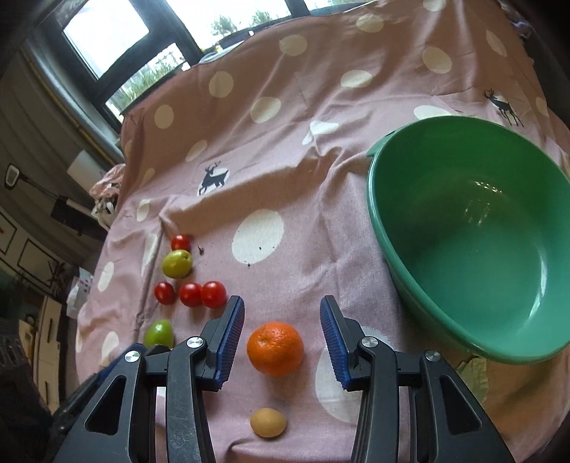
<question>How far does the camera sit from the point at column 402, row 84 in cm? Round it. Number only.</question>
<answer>30</answer>
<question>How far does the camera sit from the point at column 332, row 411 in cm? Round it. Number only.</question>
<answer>12</answer>
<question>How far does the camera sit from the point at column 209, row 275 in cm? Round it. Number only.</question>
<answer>25</answer>
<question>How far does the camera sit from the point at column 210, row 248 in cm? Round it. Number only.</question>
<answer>28</answer>
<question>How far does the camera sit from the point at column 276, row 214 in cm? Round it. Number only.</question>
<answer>26</answer>
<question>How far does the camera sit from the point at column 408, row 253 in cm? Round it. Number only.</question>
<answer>16</answer>
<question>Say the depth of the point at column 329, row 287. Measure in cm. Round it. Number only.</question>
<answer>18</answer>
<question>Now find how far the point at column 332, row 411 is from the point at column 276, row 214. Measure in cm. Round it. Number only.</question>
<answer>21</answer>
